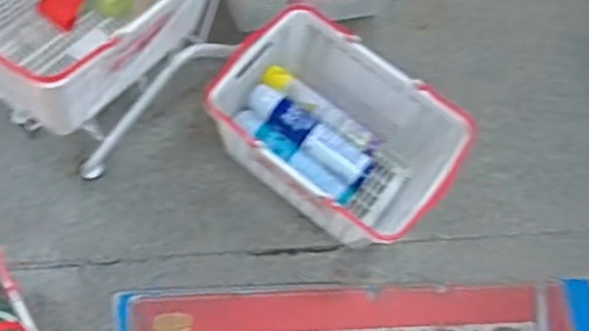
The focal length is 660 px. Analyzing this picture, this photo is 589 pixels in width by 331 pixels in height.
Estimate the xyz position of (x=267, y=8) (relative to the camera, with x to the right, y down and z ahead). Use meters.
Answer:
(-0.061, -0.339, 1.408)

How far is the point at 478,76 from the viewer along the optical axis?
1589 millimetres

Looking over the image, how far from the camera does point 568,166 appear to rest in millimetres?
1535

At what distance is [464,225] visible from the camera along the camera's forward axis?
1427 mm

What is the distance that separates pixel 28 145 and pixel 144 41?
1.517 ft

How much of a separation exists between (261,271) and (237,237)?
8.4 centimetres

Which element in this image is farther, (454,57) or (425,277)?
(454,57)

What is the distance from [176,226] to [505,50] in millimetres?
866

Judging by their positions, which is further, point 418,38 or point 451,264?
point 418,38

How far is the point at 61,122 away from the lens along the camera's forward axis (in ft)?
3.45

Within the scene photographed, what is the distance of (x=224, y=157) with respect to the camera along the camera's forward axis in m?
1.42

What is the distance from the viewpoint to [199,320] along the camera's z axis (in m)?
1.30

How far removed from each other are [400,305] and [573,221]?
44.2 centimetres

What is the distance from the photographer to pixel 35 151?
4.426 feet

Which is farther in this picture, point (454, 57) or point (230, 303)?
point (454, 57)

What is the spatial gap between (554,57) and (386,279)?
2.182ft

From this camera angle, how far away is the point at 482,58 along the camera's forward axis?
1.59m

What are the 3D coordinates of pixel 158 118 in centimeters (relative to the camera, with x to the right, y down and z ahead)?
(-30.2, -10.4, 143.5)

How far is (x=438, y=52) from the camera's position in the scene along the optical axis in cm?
160.0

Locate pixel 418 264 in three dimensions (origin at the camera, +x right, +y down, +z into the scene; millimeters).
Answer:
(245, 198, 1388)

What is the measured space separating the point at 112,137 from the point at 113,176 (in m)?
0.16
